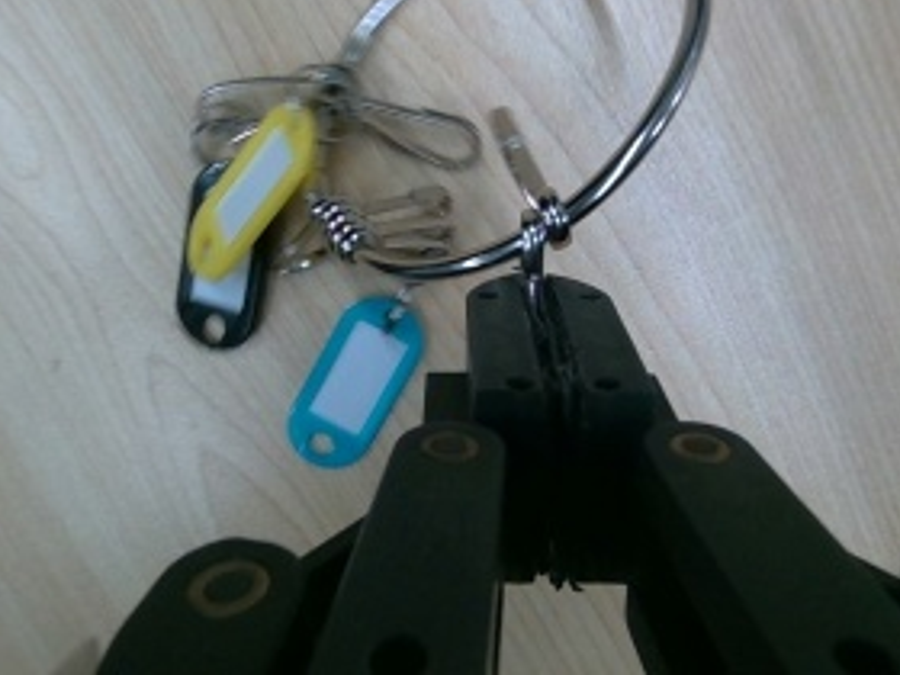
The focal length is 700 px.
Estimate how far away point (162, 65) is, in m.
0.164
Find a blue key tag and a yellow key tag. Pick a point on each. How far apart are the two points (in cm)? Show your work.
Blue key tag: at (371, 355), depth ≈ 16.2 cm
Yellow key tag: at (274, 159), depth ≈ 14.4 cm
Difference in the image plane ≈ 4.6 cm
Depth difference = 16.2 − 14.4 = 1.8 cm
Distance = √(difference in the image plane² + depth difference²) = √(4.6² + 1.8²) = 4.9 cm
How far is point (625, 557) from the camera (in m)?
0.078
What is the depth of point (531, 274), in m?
0.131
